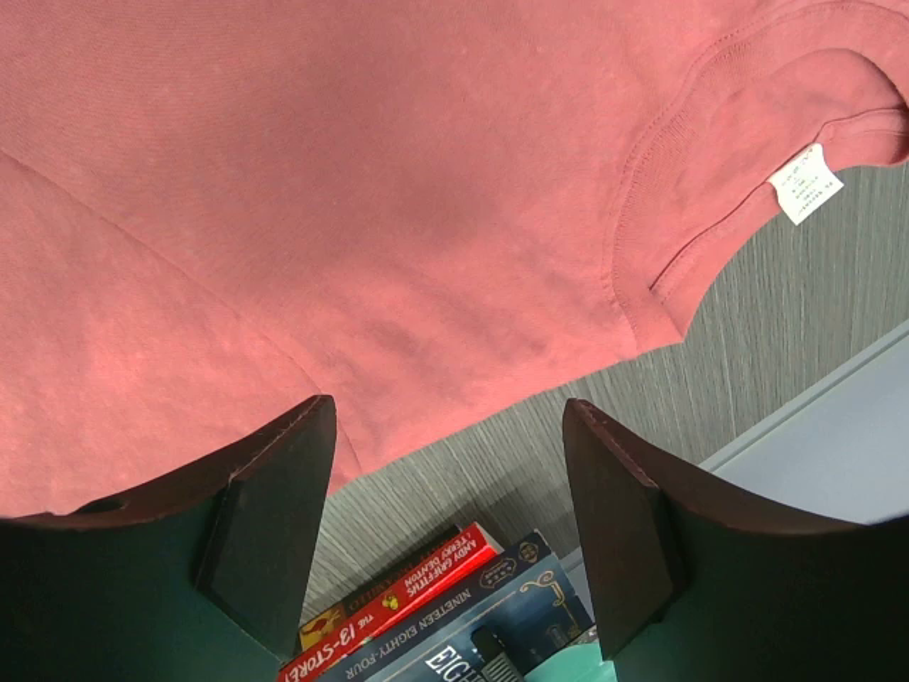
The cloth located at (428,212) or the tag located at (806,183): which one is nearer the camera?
cloth
